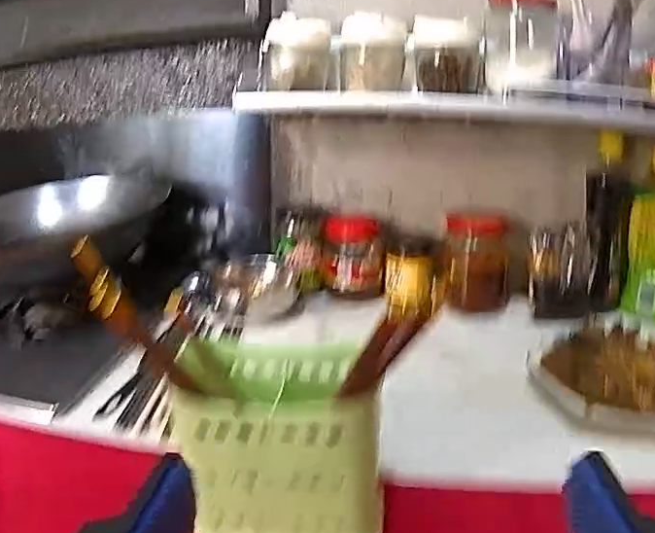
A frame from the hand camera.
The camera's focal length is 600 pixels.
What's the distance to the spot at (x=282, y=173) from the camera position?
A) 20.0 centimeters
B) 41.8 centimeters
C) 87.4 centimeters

C)

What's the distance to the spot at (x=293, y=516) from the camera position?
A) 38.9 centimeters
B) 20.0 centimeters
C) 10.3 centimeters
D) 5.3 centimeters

A)

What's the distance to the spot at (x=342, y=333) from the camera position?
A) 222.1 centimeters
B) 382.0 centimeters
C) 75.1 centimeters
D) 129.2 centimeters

C)

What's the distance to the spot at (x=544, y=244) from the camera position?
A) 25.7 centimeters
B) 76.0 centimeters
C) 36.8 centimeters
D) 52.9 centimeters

B)

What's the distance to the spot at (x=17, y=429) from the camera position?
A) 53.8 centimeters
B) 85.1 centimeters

A)

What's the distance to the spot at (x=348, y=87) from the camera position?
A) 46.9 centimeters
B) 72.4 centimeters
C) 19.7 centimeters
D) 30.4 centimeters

B)

